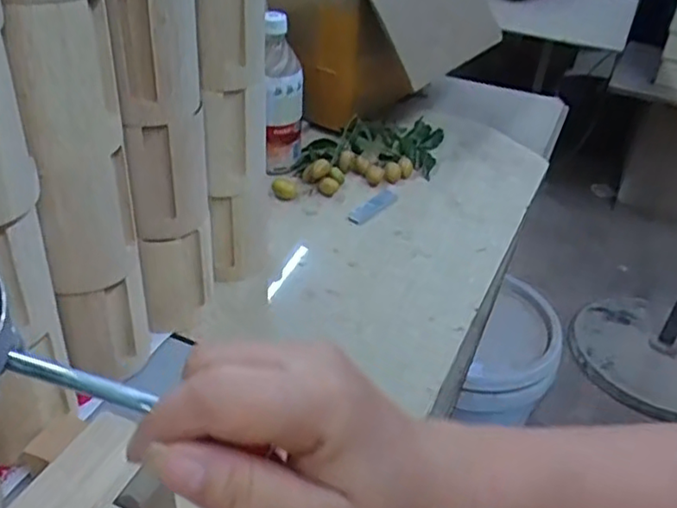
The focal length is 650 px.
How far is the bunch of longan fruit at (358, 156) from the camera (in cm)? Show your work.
Endpoints: (277, 177), (436, 148)
Real span ≈ 20.8 cm
Span in pixels = √((436 − 277)² + (177 − 148)²) = 162 px
Depth = focal length × real span / span in pixels = 650 × 20.8 / 162 = 83.5 cm
